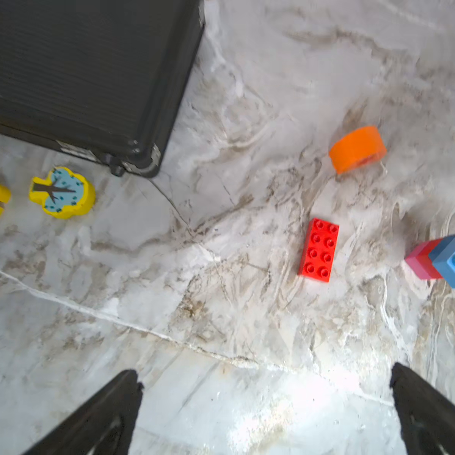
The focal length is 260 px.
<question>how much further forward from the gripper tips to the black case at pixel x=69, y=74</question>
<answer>~21.2 centimeters</answer>
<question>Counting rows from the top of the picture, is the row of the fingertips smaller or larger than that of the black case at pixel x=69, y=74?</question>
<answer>larger</answer>
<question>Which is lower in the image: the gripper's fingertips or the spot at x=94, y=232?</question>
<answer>the gripper's fingertips</answer>
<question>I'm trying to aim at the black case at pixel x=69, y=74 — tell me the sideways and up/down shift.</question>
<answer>18.2 centimeters left and 10.6 centimeters up</answer>
